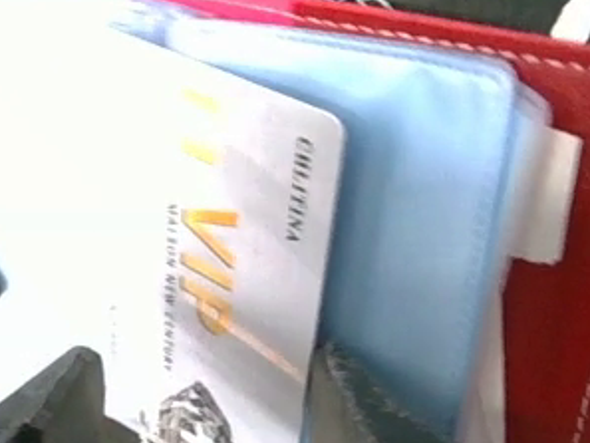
Is pixel x=88, y=128 nearer to the camera than the grey-blue pockets at x=416, y=239, or the other way round? Reply in plain English.
Looks like the grey-blue pockets at x=416, y=239.
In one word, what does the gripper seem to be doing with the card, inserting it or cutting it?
Inserting
Range to the whitish credit card marked VIP at x=237, y=277? (in centimeters) Reply in plain English.
14.8 cm.
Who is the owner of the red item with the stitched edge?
Can't tell from the photo.
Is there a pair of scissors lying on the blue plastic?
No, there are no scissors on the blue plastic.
